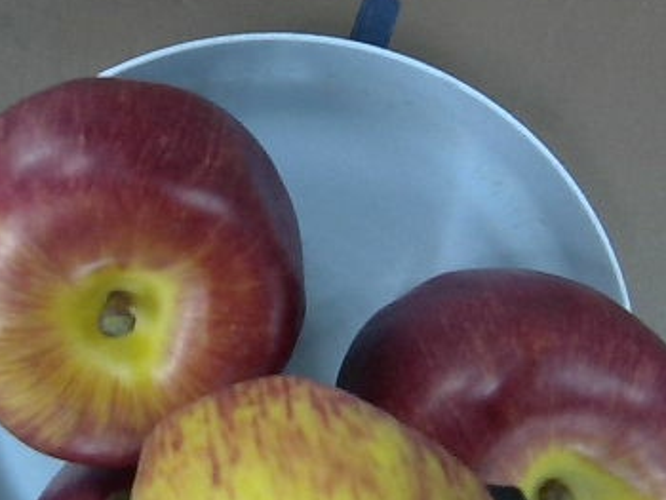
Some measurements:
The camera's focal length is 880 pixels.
Depth estimate for the spot at pixel <147, 329>, please. (in centimetres) Tell me briefly.
Roughly 15.8 centimeters from the viewpoint.
Estimate the true distance between the spot at pixel <147, 329> and the spot at pixel <290, 455>. (in centimetres) Tell me briefly.
Close to 5.3 centimeters.
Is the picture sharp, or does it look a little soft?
It looks a little soft and grainy, though everything is still easy to make out.
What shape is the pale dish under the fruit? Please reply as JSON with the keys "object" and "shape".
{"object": "pale dish", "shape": "round"}
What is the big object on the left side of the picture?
It is a dark red apple with a yellow area around its stem.
Is the spot at pixel <609, 116> more than 10 centimeters from where the picture was taken?
yes
If you measured straight from the pale plate at pixel <474, 166> to the spot at pixel <92, 333> with a ruler, what would you get in centimetres? Tell me briefly.
Best guess: 10.5 centimeters.
